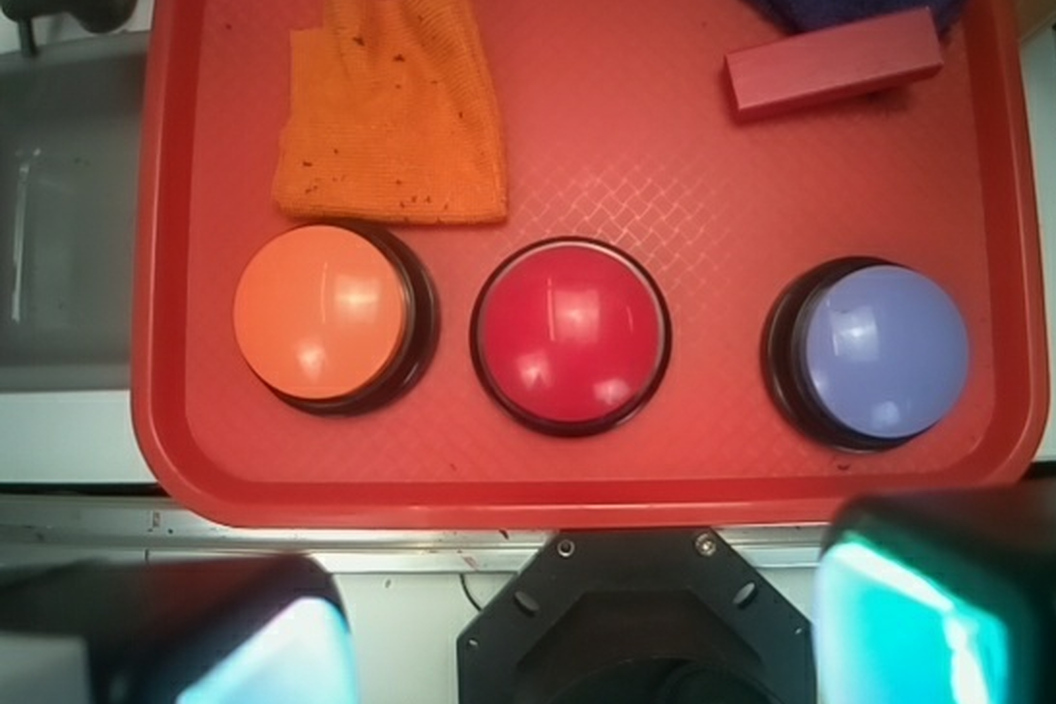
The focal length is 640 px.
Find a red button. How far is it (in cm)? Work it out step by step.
Position in the image: (571, 331)
Edge pixels: (502, 267), (640, 405)
Apparent size = √((640 − 502)² + (405 − 267)²) = 195 px
Actual size ≈ 8.2 cm
Depth = focal length × actual size ÷ apparent size = 640 × 8.2 ÷ 195 = 26.9 cm
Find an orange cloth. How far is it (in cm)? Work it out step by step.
Position in the image: (393, 107)
Edge pixels: (291, 99), (496, 99)
Apparent size = 496 − 291 = 205 px
Actual size ≈ 9.9 cm
Depth = focal length × actual size ÷ apparent size = 640 × 9.9 ÷ 205 = 30.9 cm
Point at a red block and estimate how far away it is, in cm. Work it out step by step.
Position in the image: (836, 64)
Edge pixels: (732, 87), (939, 39)
Apparent size = √((939 − 732)² + (87 − 39)²) = 212 px
Actual size ≈ 9.8 cm
Depth = focal length × actual size ÷ apparent size = 640 × 9.8 ÷ 212 = 29.6 cm
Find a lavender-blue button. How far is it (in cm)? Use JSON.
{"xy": [882, 351], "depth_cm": 26.0}
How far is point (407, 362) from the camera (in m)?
0.276
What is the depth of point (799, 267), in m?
0.300
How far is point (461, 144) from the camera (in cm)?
29.4
